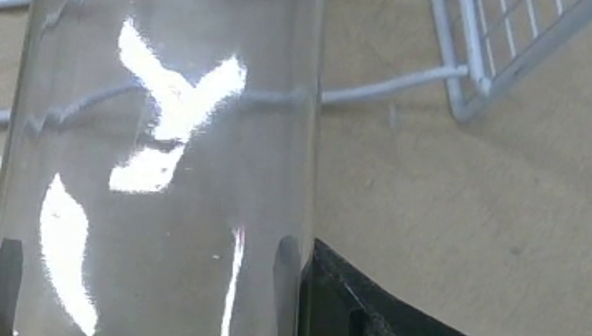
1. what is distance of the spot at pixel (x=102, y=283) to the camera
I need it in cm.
11.6
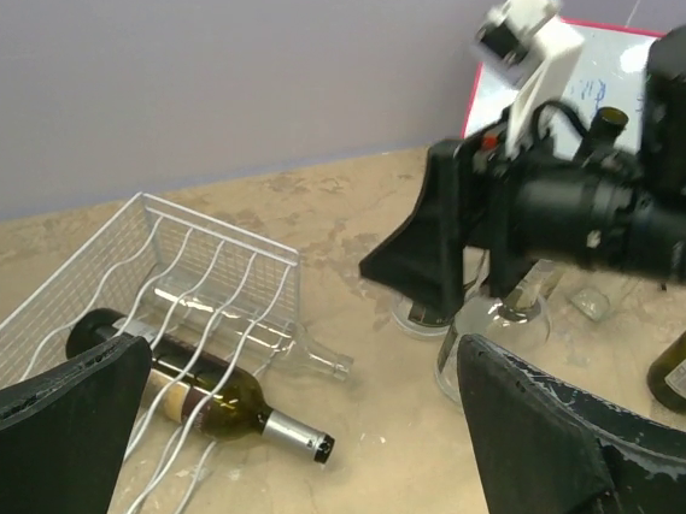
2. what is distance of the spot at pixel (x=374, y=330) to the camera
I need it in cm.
65.4
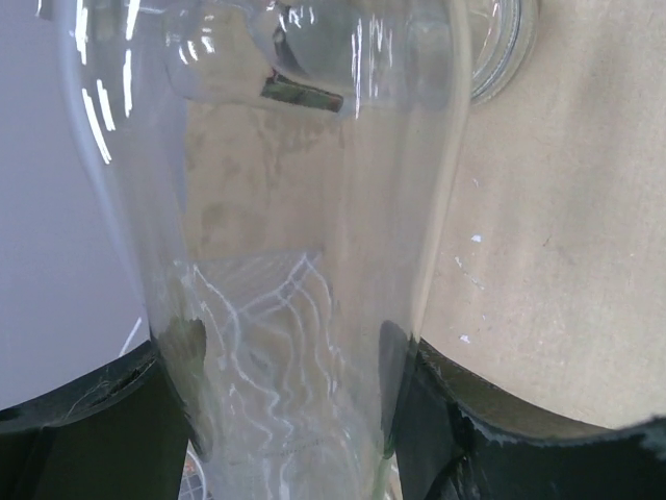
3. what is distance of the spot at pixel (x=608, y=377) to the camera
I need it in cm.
25.0
